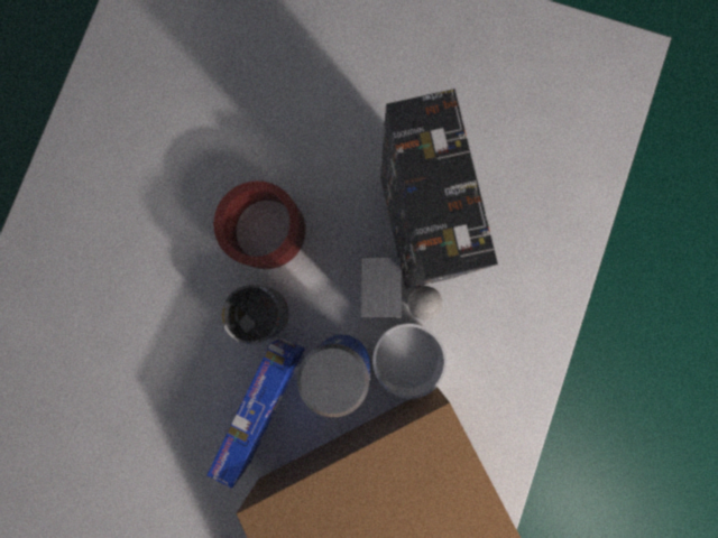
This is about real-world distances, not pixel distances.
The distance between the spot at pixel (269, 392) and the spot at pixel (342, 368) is 10.5 centimetres.
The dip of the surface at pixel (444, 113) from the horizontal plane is 0 deg.
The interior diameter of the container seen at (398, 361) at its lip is 7.5 centimetres.
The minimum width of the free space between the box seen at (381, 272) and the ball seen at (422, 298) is 1.4 centimetres.
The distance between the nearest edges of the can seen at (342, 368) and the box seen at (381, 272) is 2.9 centimetres.
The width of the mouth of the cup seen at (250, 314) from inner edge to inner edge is 5.9 centimetres.
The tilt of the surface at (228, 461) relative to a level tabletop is 0 deg.
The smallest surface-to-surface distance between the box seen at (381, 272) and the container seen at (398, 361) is 1.1 centimetres.
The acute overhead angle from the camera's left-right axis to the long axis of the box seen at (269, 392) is 65 deg.
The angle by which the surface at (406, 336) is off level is 0 deg.
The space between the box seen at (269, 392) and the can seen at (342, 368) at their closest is 1.4 centimetres.
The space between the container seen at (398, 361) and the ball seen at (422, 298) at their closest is 0.7 centimetres.
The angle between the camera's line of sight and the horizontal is 85 deg.
